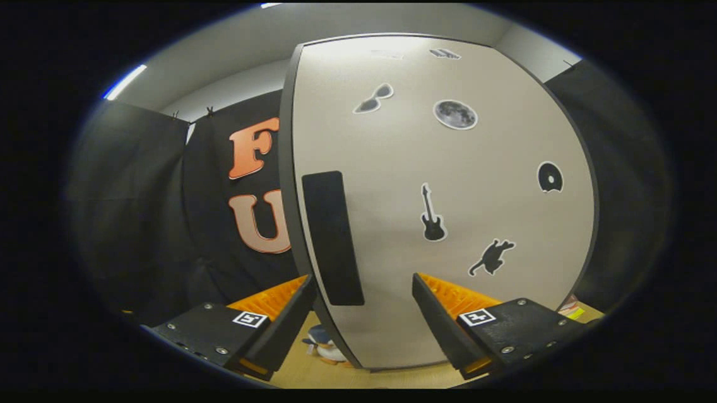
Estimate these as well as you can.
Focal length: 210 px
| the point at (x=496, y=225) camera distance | 5.7 inches |
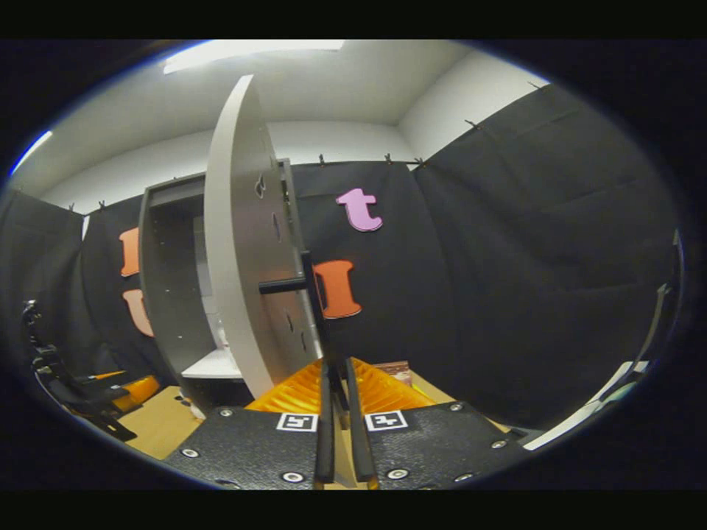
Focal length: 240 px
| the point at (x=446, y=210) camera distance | 37.3 inches |
